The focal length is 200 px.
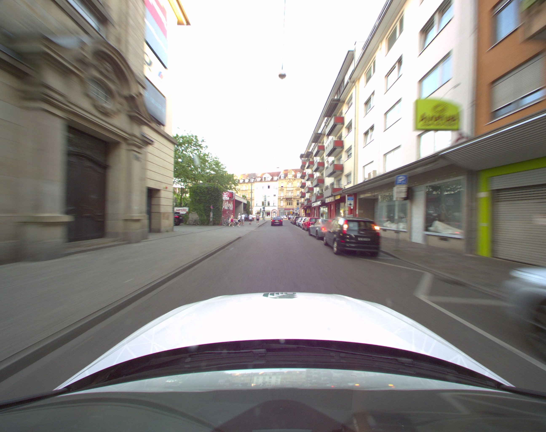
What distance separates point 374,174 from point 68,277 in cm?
1702

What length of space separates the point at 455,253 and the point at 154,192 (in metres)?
17.5

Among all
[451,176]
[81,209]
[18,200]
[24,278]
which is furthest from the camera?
[451,176]

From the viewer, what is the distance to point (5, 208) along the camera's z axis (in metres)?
5.22

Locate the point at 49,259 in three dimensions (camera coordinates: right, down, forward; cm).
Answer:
(-639, 123, 575)

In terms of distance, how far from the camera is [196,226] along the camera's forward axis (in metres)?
25.1

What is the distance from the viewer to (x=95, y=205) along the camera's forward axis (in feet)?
26.9

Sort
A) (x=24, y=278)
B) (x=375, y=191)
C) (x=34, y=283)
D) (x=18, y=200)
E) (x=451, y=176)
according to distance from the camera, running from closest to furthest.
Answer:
1. (x=34, y=283)
2. (x=24, y=278)
3. (x=18, y=200)
4. (x=451, y=176)
5. (x=375, y=191)

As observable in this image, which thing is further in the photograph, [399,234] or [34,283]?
[399,234]

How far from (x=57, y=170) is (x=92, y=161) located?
2298 millimetres

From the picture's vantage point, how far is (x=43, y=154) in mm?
5642

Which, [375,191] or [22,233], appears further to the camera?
[375,191]

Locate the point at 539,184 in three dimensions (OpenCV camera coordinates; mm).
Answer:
(8093, -927, 6303)

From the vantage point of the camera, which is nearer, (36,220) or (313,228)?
(36,220)

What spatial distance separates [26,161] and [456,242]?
15.5 meters

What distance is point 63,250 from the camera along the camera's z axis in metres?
6.12

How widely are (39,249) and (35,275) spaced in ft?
5.38

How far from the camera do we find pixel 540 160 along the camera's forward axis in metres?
6.15

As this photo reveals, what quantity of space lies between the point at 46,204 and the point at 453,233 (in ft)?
49.1

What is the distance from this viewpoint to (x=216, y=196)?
26689 mm

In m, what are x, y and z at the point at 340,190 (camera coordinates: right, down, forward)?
(7.60, -2.82, 24.24)

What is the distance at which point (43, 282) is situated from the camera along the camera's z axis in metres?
4.10

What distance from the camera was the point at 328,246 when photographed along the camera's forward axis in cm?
1046
